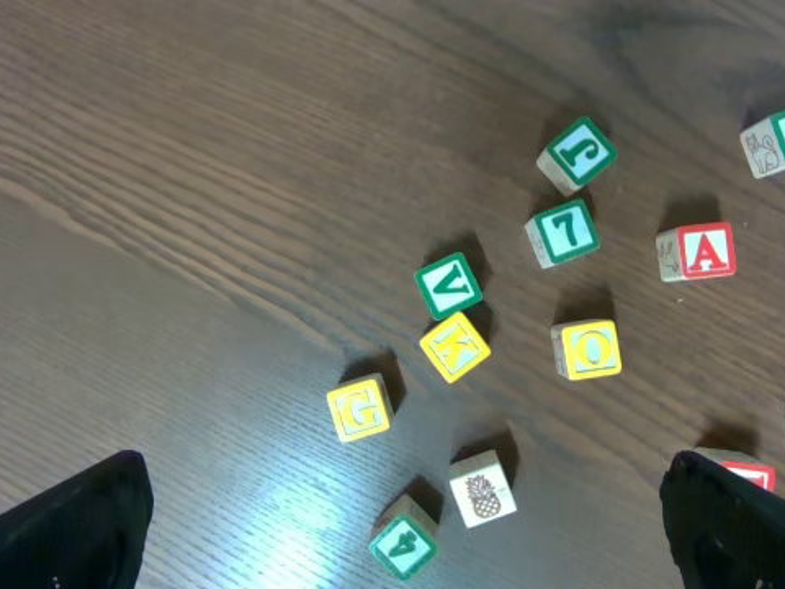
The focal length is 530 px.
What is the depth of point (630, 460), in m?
0.32
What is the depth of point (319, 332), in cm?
33.5
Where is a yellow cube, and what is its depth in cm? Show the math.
Position in the image: (457, 350)
Opposite edges: (438, 326), (471, 369)
Size in the image = sqrt((471 - 438)^2 + (369 - 326)^2) = 54 px
Real size: about 3.0 cm
Distance = focal length * real size / size in the image = 530 * 3.0 / 54 = 29.4 cm
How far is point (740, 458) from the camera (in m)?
0.30
